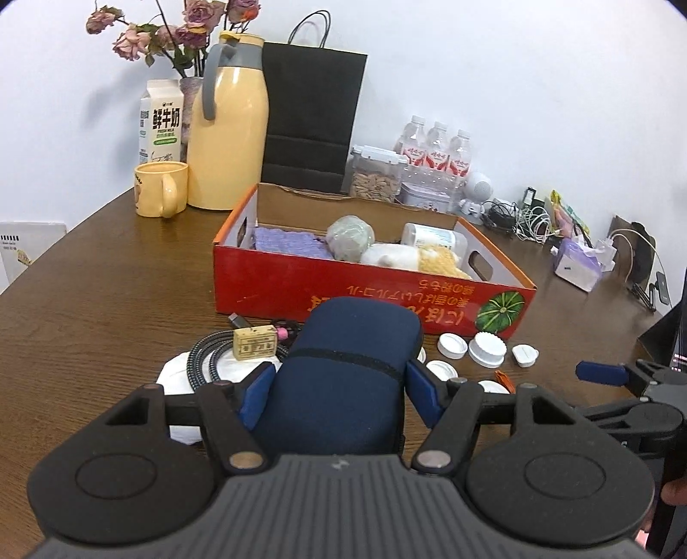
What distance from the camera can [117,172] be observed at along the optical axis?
25.83 inches

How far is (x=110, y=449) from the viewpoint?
2.02 inches

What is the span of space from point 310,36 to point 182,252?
22.49 inches

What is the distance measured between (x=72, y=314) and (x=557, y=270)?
800mm

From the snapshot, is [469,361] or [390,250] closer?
[469,361]

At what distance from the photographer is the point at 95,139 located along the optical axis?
0.594m

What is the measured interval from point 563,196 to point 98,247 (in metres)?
1.174

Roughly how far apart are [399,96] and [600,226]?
887 mm

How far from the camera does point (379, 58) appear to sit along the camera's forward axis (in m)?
0.607

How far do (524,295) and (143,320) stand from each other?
0.377 metres

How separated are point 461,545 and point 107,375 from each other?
25.3cm

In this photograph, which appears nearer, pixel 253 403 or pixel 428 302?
pixel 253 403

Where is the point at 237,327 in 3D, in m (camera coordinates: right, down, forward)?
(-0.087, 0.034, 0.260)

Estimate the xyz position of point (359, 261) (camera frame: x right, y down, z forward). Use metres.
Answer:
(0.023, -0.032, 0.397)

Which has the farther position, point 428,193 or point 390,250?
point 428,193

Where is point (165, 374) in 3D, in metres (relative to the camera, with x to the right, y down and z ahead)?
(-0.123, 0.061, 0.194)

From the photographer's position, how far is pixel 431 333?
0.315m

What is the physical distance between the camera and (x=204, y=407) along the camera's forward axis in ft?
0.265

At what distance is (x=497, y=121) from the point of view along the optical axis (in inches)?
27.52

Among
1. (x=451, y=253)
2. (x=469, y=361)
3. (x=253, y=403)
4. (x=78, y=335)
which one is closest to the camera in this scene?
(x=253, y=403)

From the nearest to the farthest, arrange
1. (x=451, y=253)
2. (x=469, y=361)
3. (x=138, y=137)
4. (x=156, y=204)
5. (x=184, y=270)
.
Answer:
(x=469, y=361), (x=184, y=270), (x=451, y=253), (x=156, y=204), (x=138, y=137)

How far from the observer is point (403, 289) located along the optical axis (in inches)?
11.05

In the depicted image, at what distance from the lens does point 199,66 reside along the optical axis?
47.6 cm
